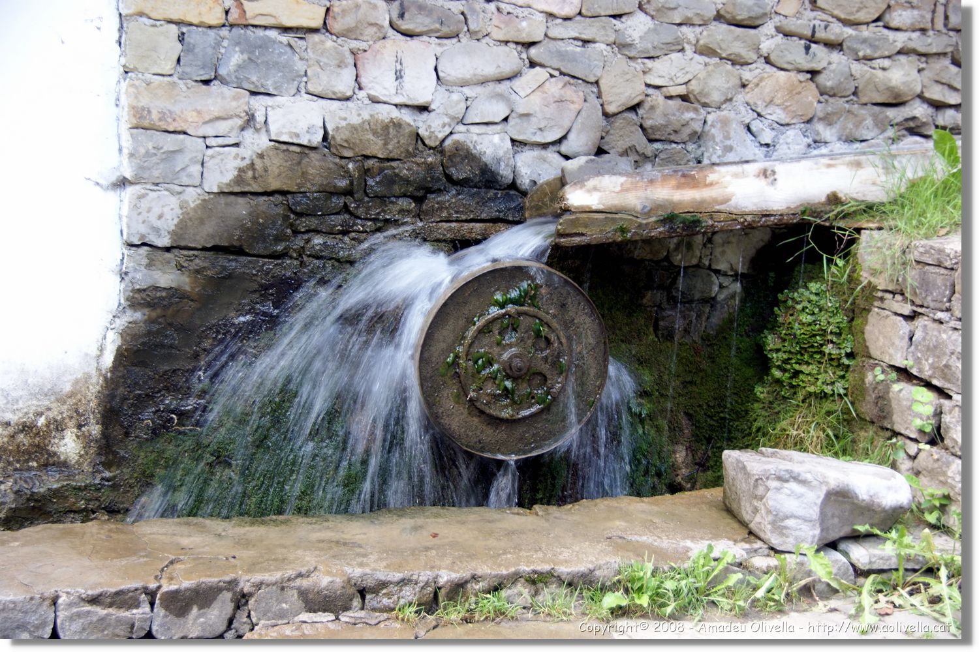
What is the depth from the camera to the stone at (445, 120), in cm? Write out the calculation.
Edge pixels: (463, 95), (423, 141)
True size parallel to the image plane ≈ 21.2 cm
Size in the image = sqrt((463 - 423)^2 + (141 - 95)^2) = 61 px
Focal length ≈ 1410 px
Distance = focal length * true size / size in the image = 1410 * 21.2 / 61 = 490.0 cm
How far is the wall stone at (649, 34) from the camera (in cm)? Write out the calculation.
Edge pixels: (615, 37), (683, 38)
True size parallel to the image plane ≈ 24.6 cm
Size in the image = sqrt((683 - 615)^2 + (38 - 37)^2) = 68 px
Distance = focal length * true size / size in the image = 1410 * 24.6 / 68 = 510.1 cm
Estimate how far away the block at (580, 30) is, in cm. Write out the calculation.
Edge pixels: (548, 25), (615, 32)
True size parallel to the image plane ≈ 24.4 cm
Size in the image = sqrt((615 - 548)^2 + (32 - 25)^2) = 67 px
Distance = focal length * true size / size in the image = 1410 * 24.4 / 67 = 513.5 cm
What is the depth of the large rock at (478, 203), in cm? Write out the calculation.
Edge pixels: (420, 205), (524, 206)
True size parallel to the image plane ≈ 31.7 cm
Size in the image = sqrt((524 - 420)^2 + (206 - 205)^2) = 104 px
Distance = focal length * true size / size in the image = 1410 * 31.7 / 104 = 429.8 cm
